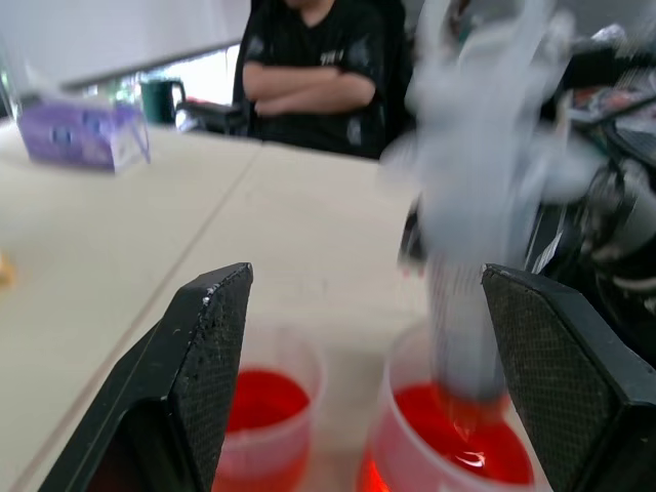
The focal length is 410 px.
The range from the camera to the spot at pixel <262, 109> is 110.3 cm.
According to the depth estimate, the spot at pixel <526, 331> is 8.0 cm from the camera.
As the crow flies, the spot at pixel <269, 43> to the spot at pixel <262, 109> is 17.3 cm.
